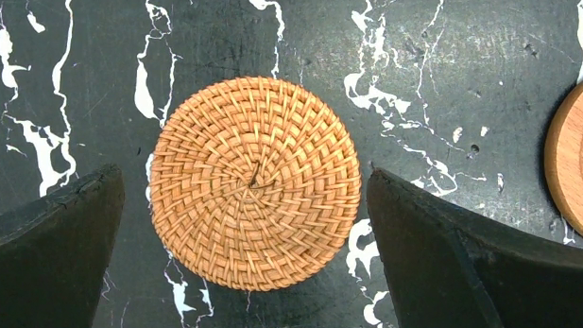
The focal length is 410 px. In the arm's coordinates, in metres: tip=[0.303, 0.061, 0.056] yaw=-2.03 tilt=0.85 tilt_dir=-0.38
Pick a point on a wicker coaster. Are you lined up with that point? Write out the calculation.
Wicker coaster: pixel (256, 181)
Going straight down, the gripper lands at: (251, 164)
Gap right in the image ≈ 0.003 m
Gap up in the image ≈ -0.008 m
Image right, in the arm's axes = (cos(yaw), sin(yaw)) = (cos(-2.03), sin(-2.03)) = (-0.443, -0.896)
Image up, in the arm's axes = (-sin(yaw), cos(yaw)) = (0.896, -0.443)
Move = gap right × image right + gap up × image up = 0.003 × (-0.443, -0.896) + (-0.008) × (0.896, -0.443) = (-0.008, 0.001) m
Target = tip + move = (0.303, 0.061) + (-0.008, 0.001) = (0.295, 0.062) m
Length of the move = √((-0.008)² + 0.001²) = 0.008 m
Lined up (within 0.02 m)? 0.008 < 0.02, so yes
